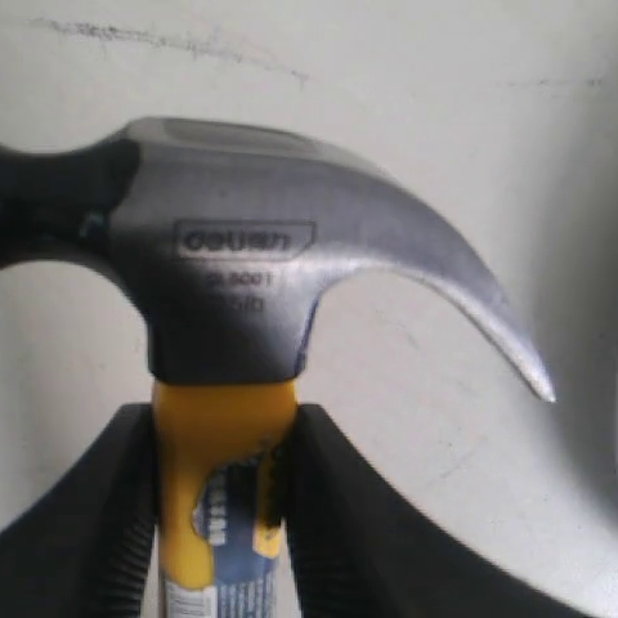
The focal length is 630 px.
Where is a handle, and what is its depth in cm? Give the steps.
Position in the image: (223, 434)
Endpoints: (161, 500), (281, 500)
Apparent size = 281 − 161 = 120 px
Real size ≈ 2.0 cm
Distance from the camera = focal length × real size ÷ apparent size = 630 × 2.0 ÷ 120 = 10.5 cm
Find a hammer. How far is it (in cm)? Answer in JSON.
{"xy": [223, 225], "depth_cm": 7.8}
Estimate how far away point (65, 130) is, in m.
0.151
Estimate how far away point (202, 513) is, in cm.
10.3
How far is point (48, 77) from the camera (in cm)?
14.7
